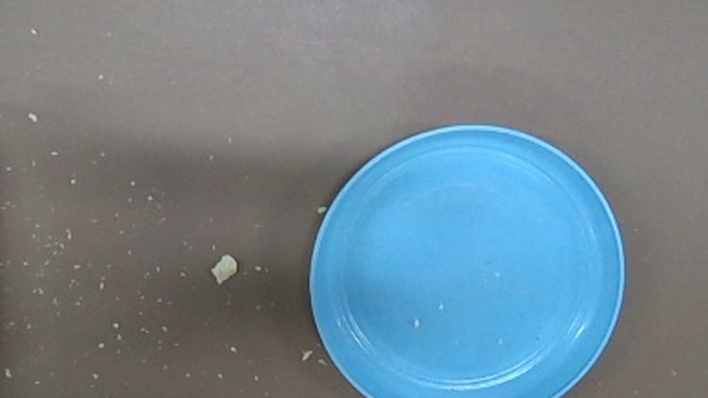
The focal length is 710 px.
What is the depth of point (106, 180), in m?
0.458
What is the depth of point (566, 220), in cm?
45.1
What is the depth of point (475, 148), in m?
0.443
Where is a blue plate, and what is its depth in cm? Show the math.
Pixel: (468, 264)
Opposite edges: (312, 277), (623, 277)
Size in pixels = 623 − 312 = 311 px
Actual size ≈ 19.8 cm
Depth = focal length × actual size / size in pixels = 710 × 19.8 / 311 = 45.2 cm
